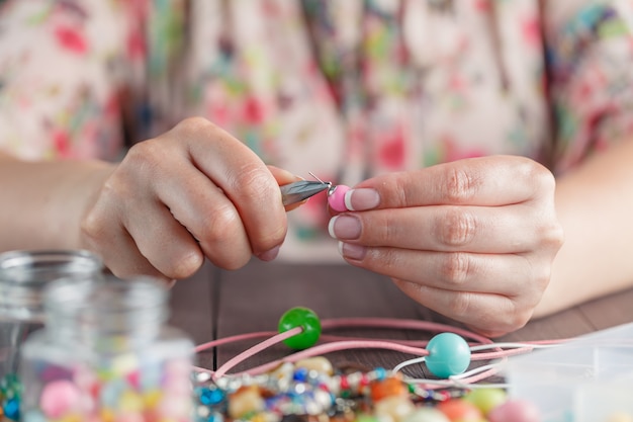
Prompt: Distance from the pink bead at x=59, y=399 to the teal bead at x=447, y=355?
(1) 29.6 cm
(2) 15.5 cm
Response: 2

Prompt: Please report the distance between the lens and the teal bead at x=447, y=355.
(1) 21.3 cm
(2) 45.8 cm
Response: 2

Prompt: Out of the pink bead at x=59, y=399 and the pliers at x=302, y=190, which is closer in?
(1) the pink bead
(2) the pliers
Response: 1

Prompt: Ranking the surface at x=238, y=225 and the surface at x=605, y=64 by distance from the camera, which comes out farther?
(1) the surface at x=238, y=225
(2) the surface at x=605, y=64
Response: 2

